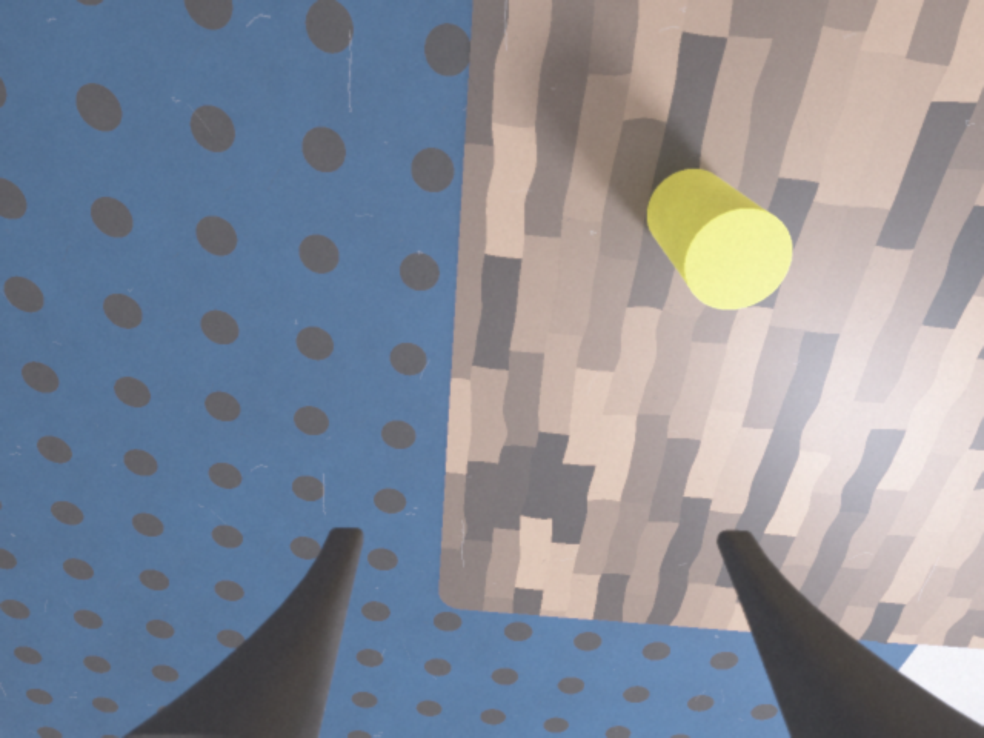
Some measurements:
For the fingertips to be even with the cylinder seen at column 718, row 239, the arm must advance 3.7 inches.
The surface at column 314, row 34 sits 8.8 inches from the camera.
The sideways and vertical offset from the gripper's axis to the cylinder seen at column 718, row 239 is 2.4 inches to the right and 1.3 inches up.
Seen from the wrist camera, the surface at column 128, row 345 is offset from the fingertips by 7.0 inches to the left.
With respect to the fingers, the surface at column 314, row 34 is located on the left.
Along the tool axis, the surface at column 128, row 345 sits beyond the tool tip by 6.4 inches.
